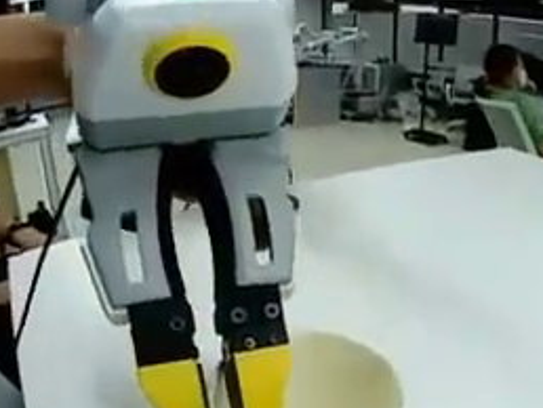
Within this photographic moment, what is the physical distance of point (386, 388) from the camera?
0.522ft

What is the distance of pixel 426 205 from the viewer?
670 mm

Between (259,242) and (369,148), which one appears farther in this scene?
(369,148)

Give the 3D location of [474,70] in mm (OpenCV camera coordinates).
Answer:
(2410, -1661, 4744)

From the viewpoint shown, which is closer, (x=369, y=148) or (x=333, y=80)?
(x=369, y=148)

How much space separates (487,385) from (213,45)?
0.310m

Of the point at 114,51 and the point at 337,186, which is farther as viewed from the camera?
the point at 337,186

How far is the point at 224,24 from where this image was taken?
121mm

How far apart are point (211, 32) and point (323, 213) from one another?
0.520 m

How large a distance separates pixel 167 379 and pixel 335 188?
62.6 centimetres

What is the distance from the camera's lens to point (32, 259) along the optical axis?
0.510 m

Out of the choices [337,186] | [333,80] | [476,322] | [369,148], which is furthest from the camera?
[333,80]

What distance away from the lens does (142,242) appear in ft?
0.502

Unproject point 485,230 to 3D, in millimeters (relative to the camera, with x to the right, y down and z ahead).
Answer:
(303, 30, 576)

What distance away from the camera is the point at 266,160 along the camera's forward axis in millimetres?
174

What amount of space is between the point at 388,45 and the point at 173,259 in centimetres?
600.1

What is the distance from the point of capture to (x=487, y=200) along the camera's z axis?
27.57 inches

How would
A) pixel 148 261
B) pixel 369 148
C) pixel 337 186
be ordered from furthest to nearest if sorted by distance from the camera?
pixel 369 148 → pixel 337 186 → pixel 148 261

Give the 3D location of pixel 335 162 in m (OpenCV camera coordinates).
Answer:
(0.518, -0.337, 3.558)

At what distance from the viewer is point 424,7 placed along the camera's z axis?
5.205m

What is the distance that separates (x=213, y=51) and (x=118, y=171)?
6.2cm

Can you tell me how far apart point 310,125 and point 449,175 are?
438.0 cm

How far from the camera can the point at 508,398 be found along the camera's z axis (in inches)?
10.90
